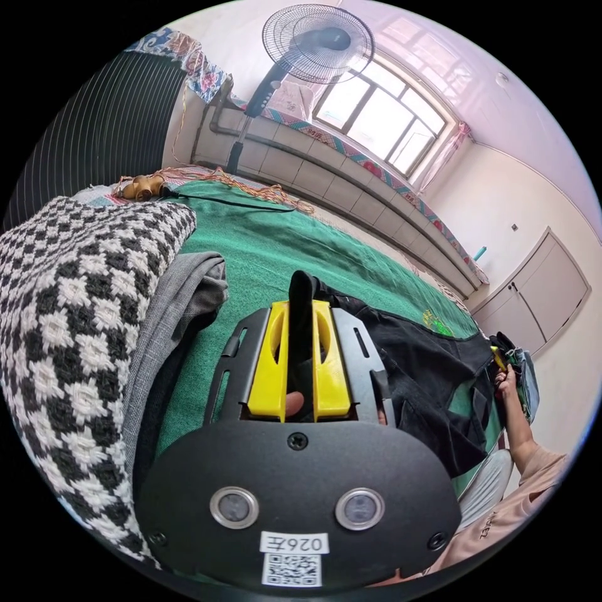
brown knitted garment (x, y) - No brown knitted garment visible
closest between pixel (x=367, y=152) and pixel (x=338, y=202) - Pixel (x=338, y=202)
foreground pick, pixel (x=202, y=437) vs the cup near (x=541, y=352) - Not visible
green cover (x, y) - (x=275, y=244)
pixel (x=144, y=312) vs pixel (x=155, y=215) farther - Pixel (x=155, y=215)
